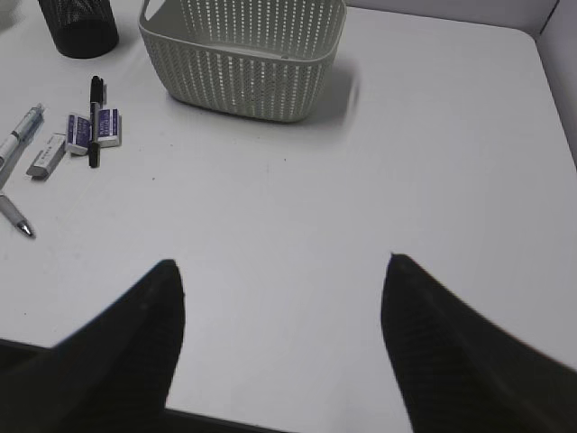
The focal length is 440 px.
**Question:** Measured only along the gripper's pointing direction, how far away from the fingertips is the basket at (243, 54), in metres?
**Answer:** About 0.336 m, forward only.

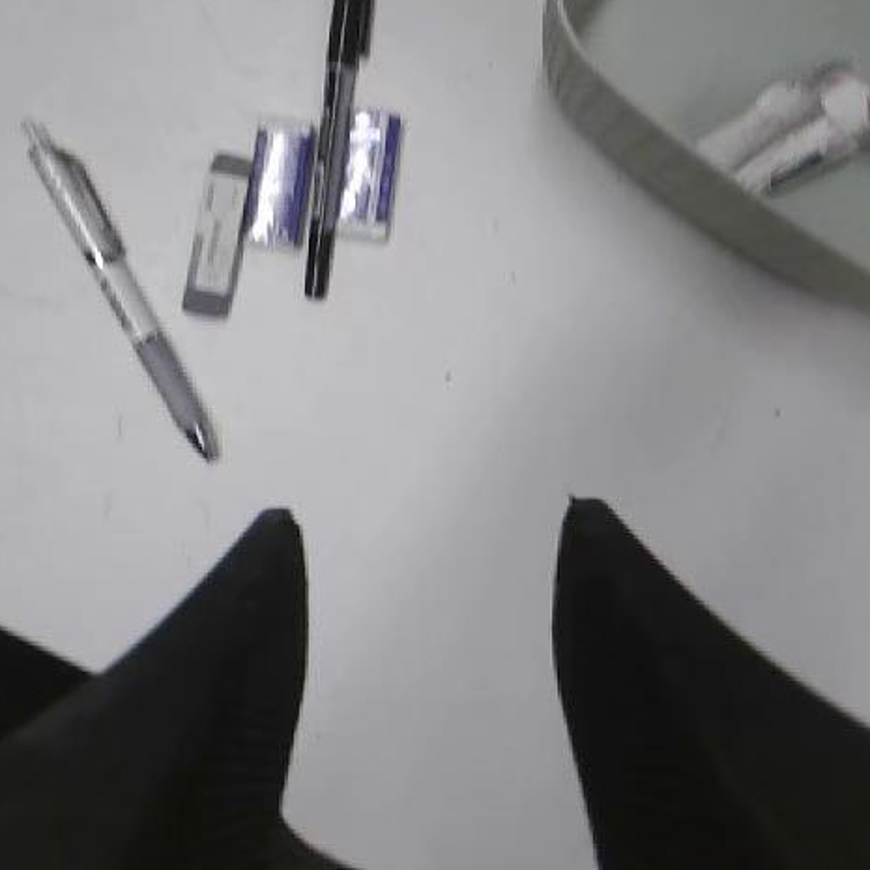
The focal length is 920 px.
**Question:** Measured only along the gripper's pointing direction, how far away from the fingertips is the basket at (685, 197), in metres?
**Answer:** About 0.223 m, forward only.

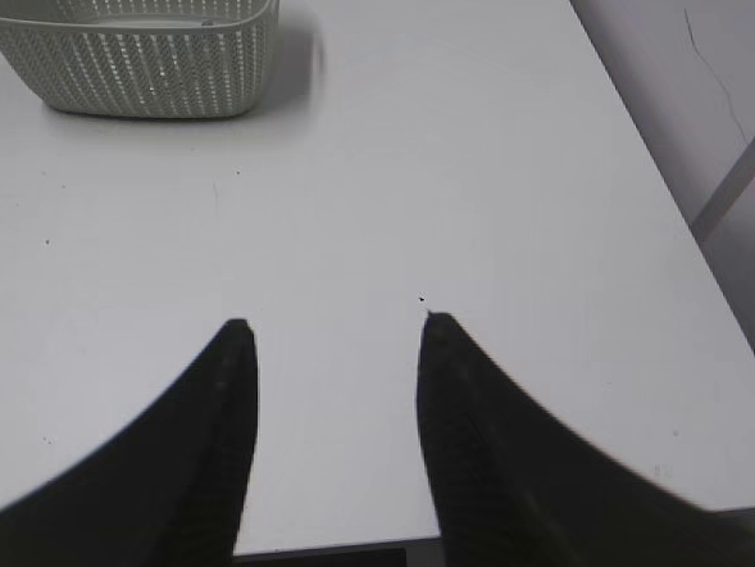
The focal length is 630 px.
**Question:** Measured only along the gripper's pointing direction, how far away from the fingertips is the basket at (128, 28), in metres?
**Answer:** About 0.323 m, forward only.

